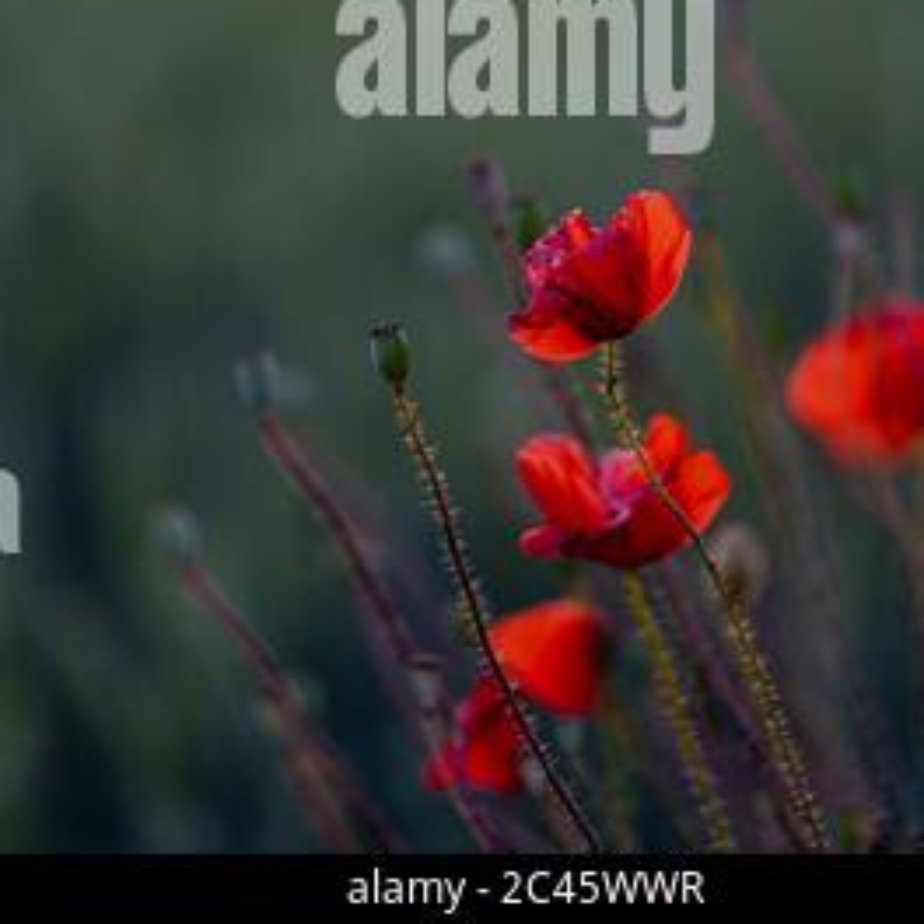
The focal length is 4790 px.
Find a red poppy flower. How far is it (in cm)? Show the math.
Location: (617, 498)
Edges: (537, 505), (729, 484)
Span in pixels = sqrt((729 - 537)^2 + (505 - 484)^2) = 193 px
Actual span: about 6.1 cm
Distance from the camera = focal length * actual span / span in pixels = 4790 * 6.1 / 193 = 151.4 cm
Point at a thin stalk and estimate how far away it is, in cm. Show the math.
Location: (733, 624)
Edges: (607, 348), (827, 845)
Span in pixels = sqrt((827 - 607)^2 + (845 - 348)^2) = 544 px
Actual span: about 16.5 cm
Distance from the camera = focal length * actual span / span in pixels = 4790 * 16.5 / 544 = 145.3 cm
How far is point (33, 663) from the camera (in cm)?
208.9
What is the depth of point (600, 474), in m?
1.547
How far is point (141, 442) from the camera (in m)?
2.260
